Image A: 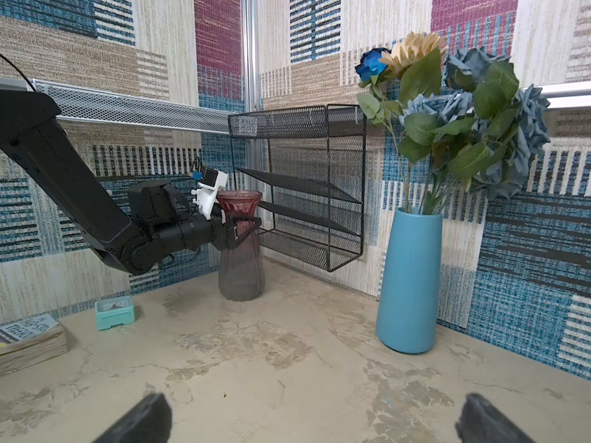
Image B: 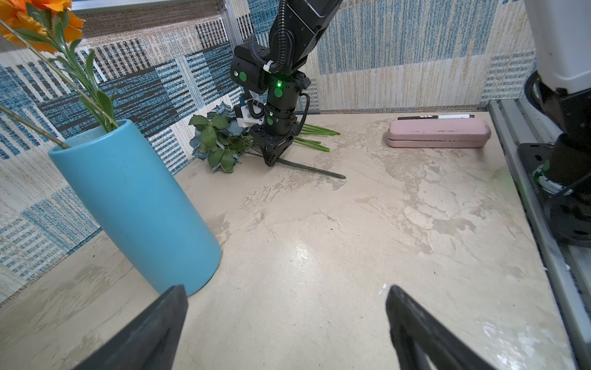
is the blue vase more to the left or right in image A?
right
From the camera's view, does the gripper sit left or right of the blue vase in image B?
right
